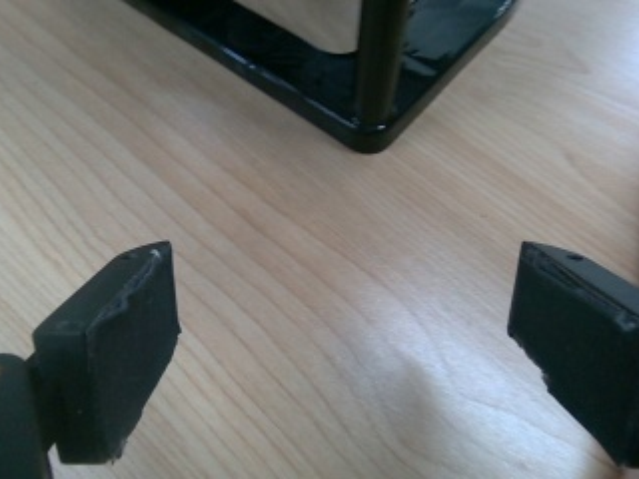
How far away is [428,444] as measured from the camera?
139mm

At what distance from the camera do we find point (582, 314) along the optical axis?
0.078 m

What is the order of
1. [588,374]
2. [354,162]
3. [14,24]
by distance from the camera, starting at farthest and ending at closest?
[14,24] > [354,162] > [588,374]

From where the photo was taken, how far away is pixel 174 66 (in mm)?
213

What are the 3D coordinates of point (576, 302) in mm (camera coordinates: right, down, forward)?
(46, 11, 79)

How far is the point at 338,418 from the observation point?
0.142m

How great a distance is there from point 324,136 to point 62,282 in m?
0.122

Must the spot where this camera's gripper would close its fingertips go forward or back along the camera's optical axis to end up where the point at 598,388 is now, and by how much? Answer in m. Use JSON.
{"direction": "back", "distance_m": 0.038}

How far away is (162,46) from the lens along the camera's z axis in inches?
8.67

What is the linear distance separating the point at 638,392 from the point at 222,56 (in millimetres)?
201

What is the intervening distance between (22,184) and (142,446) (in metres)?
0.126

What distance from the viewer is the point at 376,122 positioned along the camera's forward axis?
0.579ft

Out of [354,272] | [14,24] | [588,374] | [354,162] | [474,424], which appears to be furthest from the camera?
[14,24]

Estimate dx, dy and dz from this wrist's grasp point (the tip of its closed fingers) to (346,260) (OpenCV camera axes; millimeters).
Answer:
(5, 2, 54)

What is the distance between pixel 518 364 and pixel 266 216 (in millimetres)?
106

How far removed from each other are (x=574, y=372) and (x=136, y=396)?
0.257 feet

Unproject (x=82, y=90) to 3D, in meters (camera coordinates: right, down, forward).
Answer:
(-0.116, -0.073, 0.208)

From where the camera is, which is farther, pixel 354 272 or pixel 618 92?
pixel 618 92

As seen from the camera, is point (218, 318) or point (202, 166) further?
point (202, 166)

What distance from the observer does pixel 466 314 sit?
157 millimetres

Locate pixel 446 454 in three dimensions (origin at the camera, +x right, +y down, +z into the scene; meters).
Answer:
(0.040, 0.068, 0.138)

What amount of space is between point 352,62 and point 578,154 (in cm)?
10.4

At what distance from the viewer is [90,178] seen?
0.608 ft

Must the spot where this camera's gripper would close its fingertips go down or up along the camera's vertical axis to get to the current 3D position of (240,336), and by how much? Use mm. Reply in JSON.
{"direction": "down", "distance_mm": 28}

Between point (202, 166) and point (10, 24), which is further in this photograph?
point (10, 24)

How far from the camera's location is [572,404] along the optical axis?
0.081 metres

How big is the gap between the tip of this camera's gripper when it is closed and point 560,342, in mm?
52
